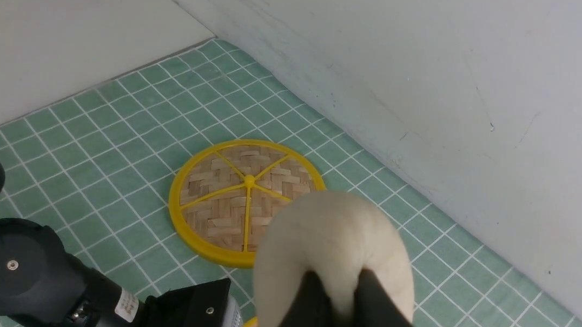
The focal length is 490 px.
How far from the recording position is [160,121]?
851 mm

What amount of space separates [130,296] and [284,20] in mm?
601

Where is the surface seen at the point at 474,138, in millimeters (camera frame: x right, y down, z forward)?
(239, -33, 630)

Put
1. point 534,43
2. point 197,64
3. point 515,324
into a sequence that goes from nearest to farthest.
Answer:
1. point 534,43
2. point 515,324
3. point 197,64

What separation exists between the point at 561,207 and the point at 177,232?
0.500 metres

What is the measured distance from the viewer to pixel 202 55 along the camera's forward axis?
986 millimetres

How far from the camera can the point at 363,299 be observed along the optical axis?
3.80 inches

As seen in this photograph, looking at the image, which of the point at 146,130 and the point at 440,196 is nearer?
the point at 440,196

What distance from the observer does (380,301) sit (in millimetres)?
95

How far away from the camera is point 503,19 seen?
0.520 m

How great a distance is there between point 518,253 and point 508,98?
9.02 inches

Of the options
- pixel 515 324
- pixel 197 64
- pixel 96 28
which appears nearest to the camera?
pixel 515 324

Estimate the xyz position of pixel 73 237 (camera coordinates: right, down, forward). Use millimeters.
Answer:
(-293, 100, 683)

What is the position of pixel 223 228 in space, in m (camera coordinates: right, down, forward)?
(-0.092, 0.089, 0.672)

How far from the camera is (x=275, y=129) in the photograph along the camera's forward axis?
85.1 cm

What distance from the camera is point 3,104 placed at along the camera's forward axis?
860 mm

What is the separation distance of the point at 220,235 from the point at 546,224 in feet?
1.379

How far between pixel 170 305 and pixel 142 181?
42.2 centimetres

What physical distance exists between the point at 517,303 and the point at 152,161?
1.879ft

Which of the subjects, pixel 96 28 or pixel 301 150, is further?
pixel 96 28

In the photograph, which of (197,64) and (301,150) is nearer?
(301,150)

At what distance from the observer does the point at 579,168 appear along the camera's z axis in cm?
52.9

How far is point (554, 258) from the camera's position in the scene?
24.10 inches
